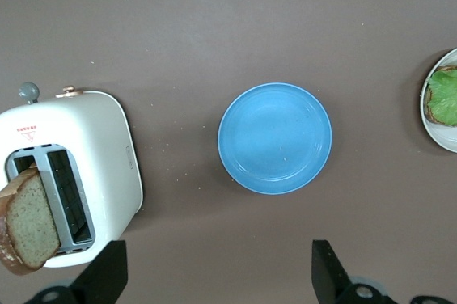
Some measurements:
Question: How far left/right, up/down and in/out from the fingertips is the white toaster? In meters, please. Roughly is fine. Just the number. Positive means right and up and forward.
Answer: (-0.19, +0.01, +0.23)

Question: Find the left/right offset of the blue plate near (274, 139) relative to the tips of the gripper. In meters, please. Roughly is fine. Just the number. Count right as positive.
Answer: +0.07

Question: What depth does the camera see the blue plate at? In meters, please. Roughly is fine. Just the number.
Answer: 0.56

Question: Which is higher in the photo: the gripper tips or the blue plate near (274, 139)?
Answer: the blue plate near (274, 139)

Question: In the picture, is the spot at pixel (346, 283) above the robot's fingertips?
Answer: no

